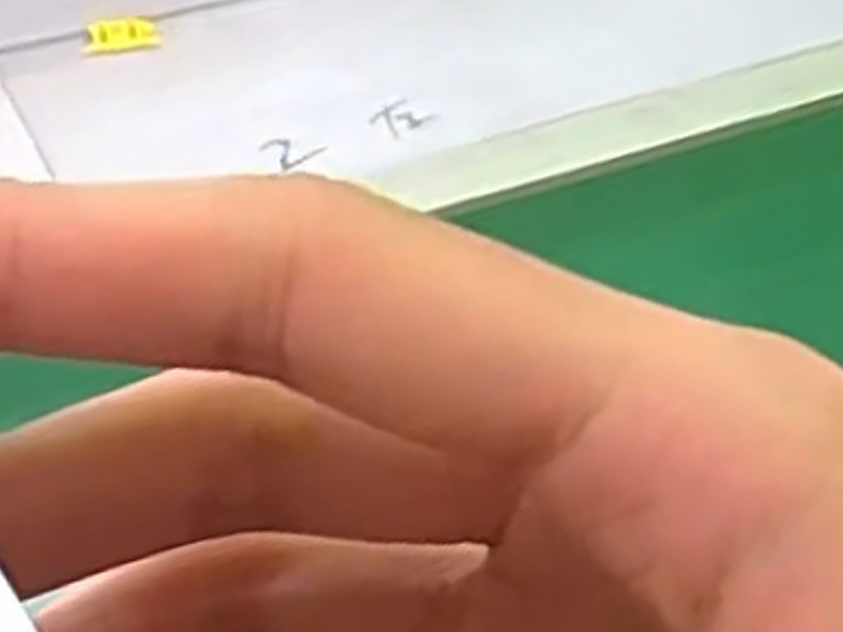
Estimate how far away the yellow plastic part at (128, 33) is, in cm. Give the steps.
Opposite edges: (84, 39), (161, 30)
Actual size ≈ 4.5 cm
Size in the image = √((161 − 84)² + (39 − 30)²) = 78 px
Focal length ≈ 1440 px
Depth = focal length × actual size ÷ size in the image = 1440 × 4.5 ÷ 78 = 83.1 cm
